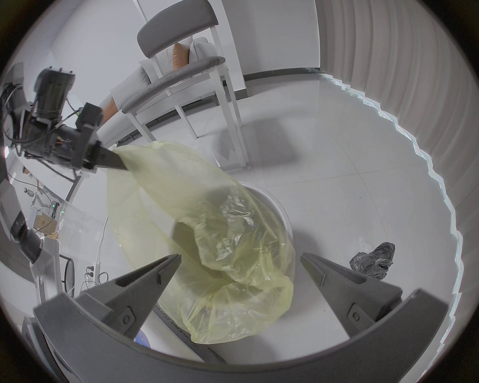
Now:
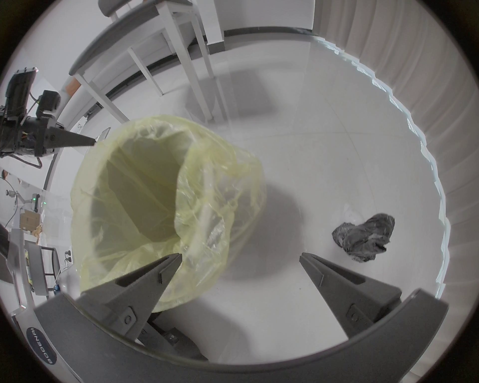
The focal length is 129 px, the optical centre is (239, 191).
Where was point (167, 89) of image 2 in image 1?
[201, 132]
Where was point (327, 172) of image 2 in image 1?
[343, 211]
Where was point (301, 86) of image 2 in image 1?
[317, 132]
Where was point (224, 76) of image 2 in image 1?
[249, 125]
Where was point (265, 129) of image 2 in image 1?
[290, 176]
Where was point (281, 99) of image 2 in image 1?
[301, 147]
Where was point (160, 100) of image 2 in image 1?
[194, 143]
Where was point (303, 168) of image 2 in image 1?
[323, 210]
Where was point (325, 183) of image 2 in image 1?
[341, 221]
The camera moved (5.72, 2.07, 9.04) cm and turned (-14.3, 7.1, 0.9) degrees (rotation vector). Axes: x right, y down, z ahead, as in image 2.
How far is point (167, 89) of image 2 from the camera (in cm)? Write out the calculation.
In image 1: (201, 132)
Lens distortion: too large to triangulate
Depth ≈ 62.6 cm
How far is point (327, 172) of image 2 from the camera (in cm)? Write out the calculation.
In image 1: (343, 211)
Lens distortion: too large to triangulate
Depth ≈ 33.8 cm
